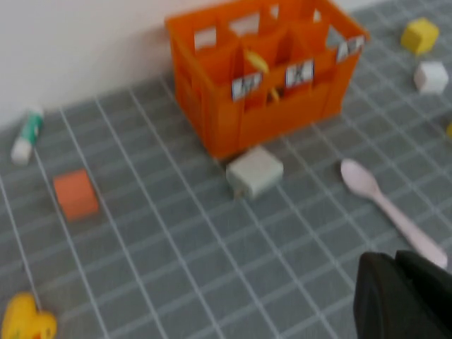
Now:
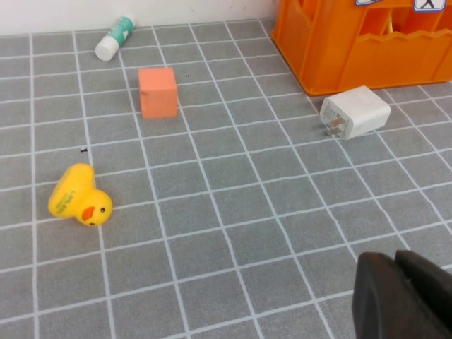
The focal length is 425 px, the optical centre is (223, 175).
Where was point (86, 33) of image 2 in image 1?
out of view
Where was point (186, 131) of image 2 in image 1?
[110, 222]
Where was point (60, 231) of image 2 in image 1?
out of view
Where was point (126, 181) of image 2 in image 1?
[64, 289]
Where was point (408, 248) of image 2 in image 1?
[307, 296]
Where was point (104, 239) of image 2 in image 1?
out of view
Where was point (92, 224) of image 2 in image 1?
out of view
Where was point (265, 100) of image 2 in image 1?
[177, 171]
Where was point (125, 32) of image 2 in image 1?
[35, 128]
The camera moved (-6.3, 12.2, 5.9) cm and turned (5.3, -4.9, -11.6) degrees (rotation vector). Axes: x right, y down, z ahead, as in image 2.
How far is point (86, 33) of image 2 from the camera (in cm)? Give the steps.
Match in image 1: out of view, so can't triangulate
Estimated depth ≈ 54.3 cm
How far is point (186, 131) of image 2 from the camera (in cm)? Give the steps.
Match in image 1: (110, 222)
Lens distortion: small
Corrected for the turn = (110, 222) rotated by (-5.3, 4.9, 11.6) degrees = (136, 241)
Disparity in y = 241 - 131 = 110 px
Pixels from centre = 241 - 175 = 66 px
Depth = (focal length * move down - pixels from centre * move ahead) / disparity = (425 * 12.2 - 66 * 5.9) / 110 = (5185 - 389.4) / 110 = 4795.6 / 110 = 43.6 cm
